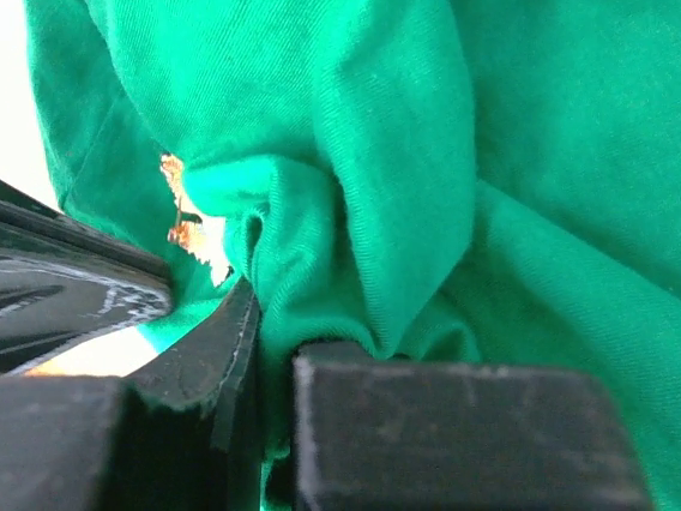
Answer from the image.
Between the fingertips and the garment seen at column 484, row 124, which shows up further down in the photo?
the fingertips
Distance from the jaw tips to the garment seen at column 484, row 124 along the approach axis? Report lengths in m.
0.007m
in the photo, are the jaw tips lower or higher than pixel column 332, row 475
higher
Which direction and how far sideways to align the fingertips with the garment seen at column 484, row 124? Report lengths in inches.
1.8in to the right
